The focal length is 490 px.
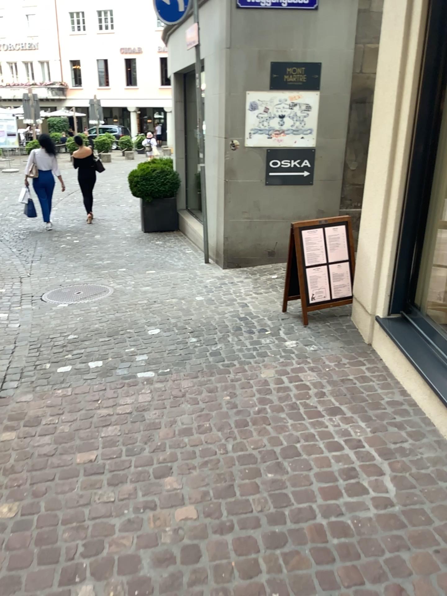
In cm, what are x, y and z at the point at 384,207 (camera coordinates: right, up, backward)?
(114, 59, -348)

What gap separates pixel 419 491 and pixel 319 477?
43 centimetres

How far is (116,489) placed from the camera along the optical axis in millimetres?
2232

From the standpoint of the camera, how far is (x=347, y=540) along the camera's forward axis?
1.89 metres

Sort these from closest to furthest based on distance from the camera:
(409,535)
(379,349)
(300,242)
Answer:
(409,535) < (379,349) < (300,242)

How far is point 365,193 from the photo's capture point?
370 centimetres

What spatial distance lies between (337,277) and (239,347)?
1100mm

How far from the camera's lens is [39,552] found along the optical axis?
1.89 metres

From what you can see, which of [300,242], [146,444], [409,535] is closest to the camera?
[409,535]

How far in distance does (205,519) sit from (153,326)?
7.56 feet

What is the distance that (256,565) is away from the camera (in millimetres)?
1781

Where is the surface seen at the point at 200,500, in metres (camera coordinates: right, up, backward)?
(-0.10, -0.91, -2.14)

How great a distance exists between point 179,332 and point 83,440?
4.98 ft

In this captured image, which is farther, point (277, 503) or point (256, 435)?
point (256, 435)

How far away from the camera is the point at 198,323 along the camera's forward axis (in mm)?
4199

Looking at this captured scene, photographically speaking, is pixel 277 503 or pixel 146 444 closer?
pixel 277 503

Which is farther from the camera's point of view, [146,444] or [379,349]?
[379,349]

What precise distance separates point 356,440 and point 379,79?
2.45 m

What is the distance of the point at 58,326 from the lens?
4.28 metres

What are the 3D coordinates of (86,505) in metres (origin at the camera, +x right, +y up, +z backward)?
(-0.59, -0.92, -2.13)

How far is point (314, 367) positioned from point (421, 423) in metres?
0.87

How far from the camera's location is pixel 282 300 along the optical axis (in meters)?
4.37

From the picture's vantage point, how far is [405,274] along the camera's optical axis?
11.1ft
